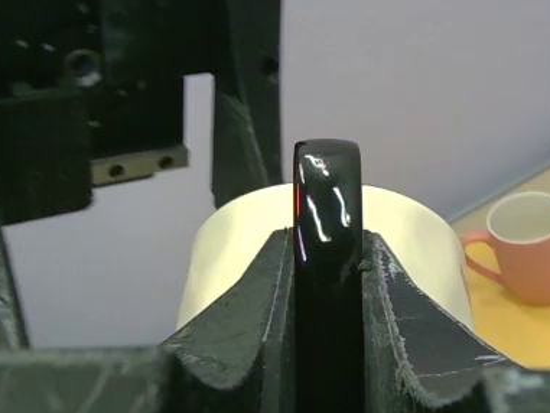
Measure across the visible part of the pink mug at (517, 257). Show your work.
Real span ≈ 10.7 cm
Endpoints: (517, 194), (517, 295)
Span in the image = 295 − 194 = 101 px
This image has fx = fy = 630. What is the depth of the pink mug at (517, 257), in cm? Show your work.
Distance from the camera = focal length × real span ÷ span in the image = 630 × 10.7 ÷ 101 = 66.7 cm
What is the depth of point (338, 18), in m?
0.726
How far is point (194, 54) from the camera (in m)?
0.228
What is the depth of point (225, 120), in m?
0.224
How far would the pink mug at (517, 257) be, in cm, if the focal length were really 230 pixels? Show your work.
Distance from the camera = focal length × real span ÷ span in the image = 230 × 10.7 ÷ 101 = 24.4 cm
